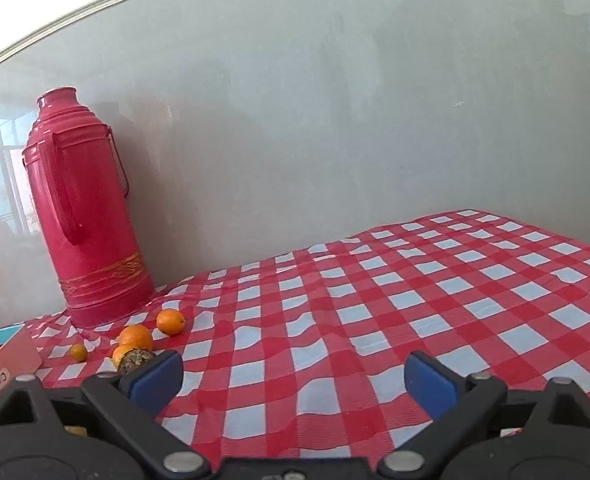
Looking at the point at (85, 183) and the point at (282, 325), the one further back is the point at (85, 183).
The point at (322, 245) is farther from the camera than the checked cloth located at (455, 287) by 10.0 in.
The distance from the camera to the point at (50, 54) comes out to 21.1 in.
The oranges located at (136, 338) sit 14.0 in from the camera.
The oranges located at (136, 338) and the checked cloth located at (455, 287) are 13.3 in apart.
